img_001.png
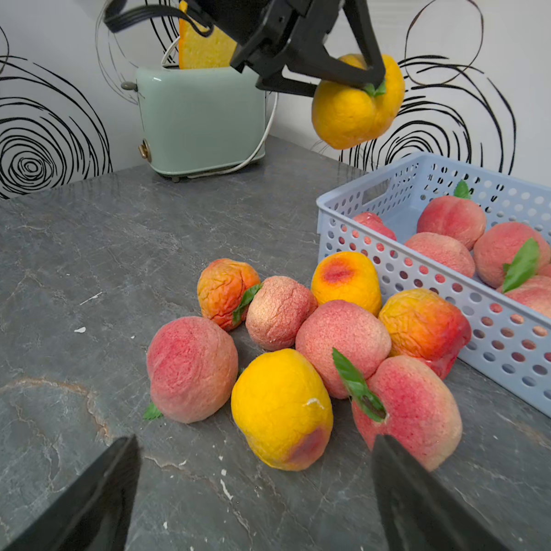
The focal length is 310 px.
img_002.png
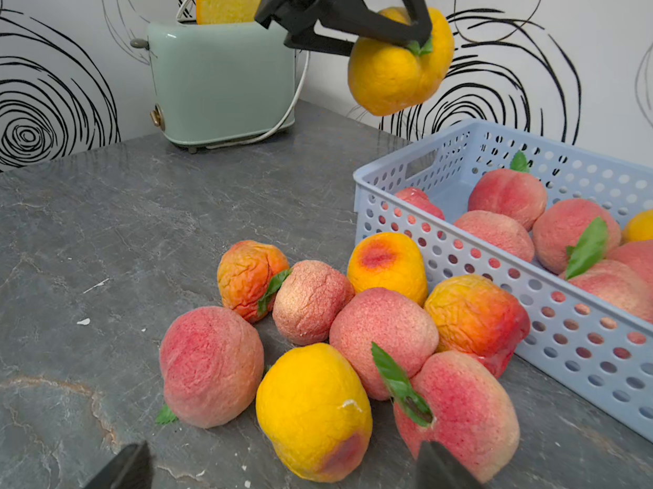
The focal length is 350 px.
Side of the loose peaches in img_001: left.
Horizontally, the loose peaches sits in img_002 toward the left.
